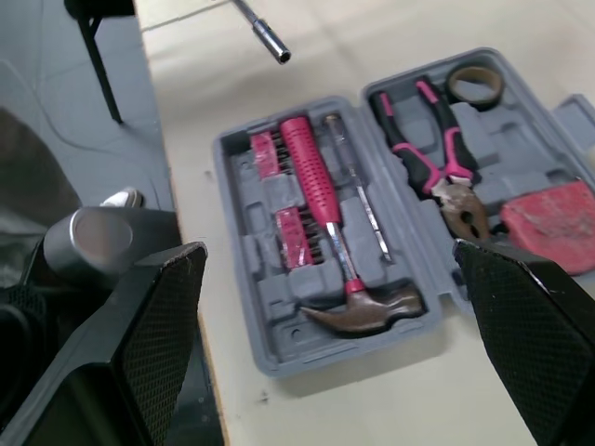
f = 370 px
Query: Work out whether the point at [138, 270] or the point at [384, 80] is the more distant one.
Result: the point at [384, 80]
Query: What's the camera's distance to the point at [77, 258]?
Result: 363 millimetres
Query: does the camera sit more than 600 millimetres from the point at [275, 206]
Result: no
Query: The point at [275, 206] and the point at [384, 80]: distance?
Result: 143 millimetres
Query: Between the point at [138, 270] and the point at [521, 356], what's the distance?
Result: 81 millimetres
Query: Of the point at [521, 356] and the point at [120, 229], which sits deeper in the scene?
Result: the point at [120, 229]
